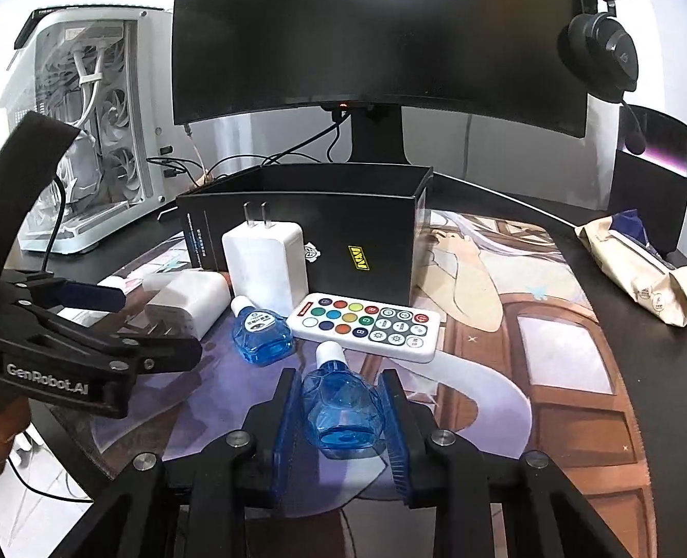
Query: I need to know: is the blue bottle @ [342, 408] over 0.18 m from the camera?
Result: no
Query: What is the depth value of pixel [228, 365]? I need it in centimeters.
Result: Measured from the camera, pixel [228, 365] is 15.7 cm away.
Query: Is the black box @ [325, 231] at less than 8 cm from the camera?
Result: no
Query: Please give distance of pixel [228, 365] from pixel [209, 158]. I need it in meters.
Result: The straight-line distance between pixel [228, 365] and pixel [209, 158] is 0.700 m.
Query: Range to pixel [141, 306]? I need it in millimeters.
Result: Pixel [141, 306] is at a depth of 214 mm.
